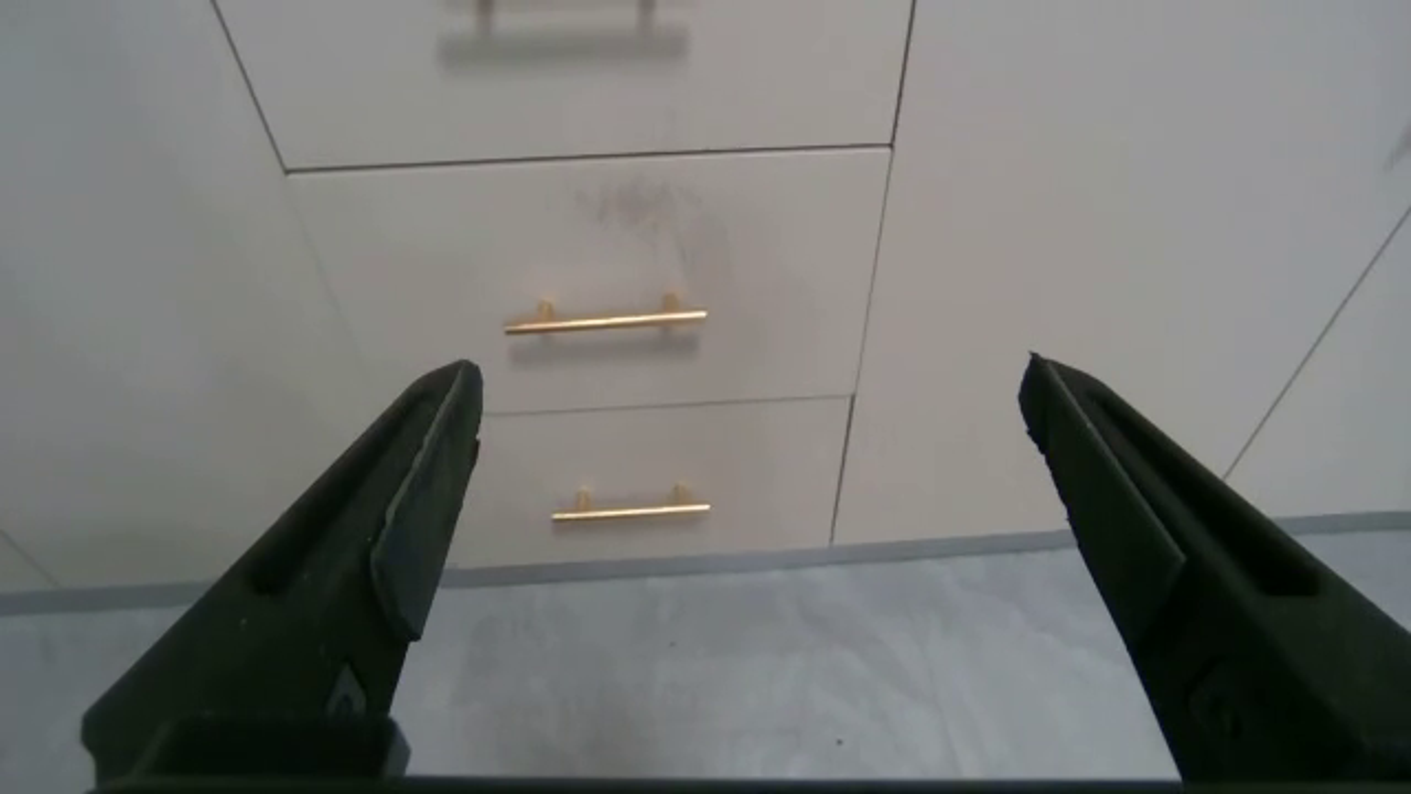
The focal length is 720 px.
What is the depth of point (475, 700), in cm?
71.9
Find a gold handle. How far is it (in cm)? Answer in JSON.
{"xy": [545, 323], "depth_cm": 53.0}
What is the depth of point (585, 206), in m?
0.49
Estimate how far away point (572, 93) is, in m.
0.44
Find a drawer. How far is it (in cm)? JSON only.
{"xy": [428, 80], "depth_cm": 42.9}
